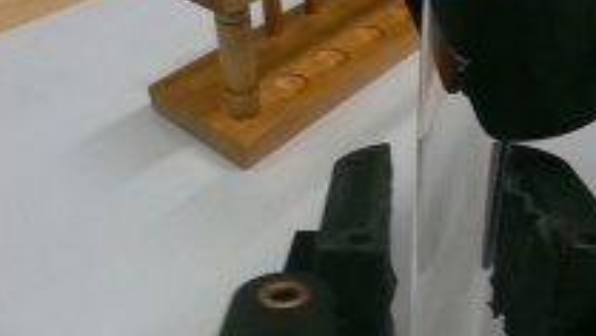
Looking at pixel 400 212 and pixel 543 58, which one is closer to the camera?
pixel 543 58

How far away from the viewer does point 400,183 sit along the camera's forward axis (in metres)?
0.272

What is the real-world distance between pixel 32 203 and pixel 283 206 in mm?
105

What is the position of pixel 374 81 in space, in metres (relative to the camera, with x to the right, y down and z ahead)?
(0.042, -0.046, 0.328)

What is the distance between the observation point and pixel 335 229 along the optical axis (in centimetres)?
8.2

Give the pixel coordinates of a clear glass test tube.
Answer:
(443,263)

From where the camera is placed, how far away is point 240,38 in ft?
0.853

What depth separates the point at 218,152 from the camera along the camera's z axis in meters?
0.293

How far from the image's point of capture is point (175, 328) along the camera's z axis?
8.94 inches

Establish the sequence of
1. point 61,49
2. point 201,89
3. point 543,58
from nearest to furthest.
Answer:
point 543,58 → point 201,89 → point 61,49

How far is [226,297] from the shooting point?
235mm

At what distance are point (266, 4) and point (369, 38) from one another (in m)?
0.057

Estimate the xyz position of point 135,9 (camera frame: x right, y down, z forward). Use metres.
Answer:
(-0.096, -0.095, 0.392)

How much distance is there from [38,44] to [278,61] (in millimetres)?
144

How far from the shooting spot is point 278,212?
10.41 inches

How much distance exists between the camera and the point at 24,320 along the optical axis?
236 millimetres

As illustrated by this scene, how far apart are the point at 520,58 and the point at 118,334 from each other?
0.191 meters

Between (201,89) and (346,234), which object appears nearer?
(346,234)
